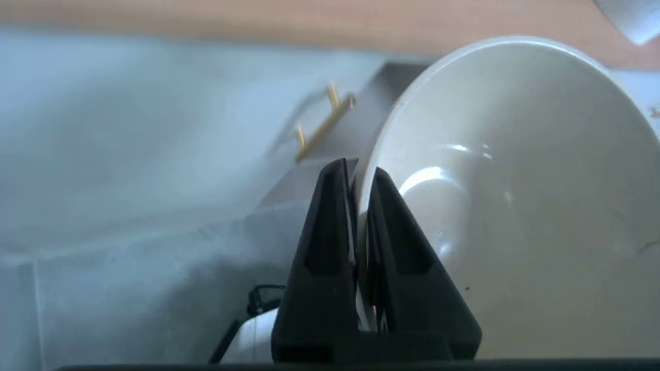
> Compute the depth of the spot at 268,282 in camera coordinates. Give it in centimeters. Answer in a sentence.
It's roughly 89.2 cm from the lens.
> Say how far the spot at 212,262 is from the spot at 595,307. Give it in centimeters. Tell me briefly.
Looks like 81.7 cm.
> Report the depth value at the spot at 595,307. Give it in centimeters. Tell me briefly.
Close to 14.4 cm.
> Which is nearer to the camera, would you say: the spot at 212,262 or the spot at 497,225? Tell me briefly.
The spot at 497,225, it seems.
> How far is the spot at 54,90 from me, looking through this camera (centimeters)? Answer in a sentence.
The camera is 19.4 cm from the spot at 54,90.
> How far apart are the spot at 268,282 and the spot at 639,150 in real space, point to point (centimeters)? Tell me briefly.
approx 84.9 cm
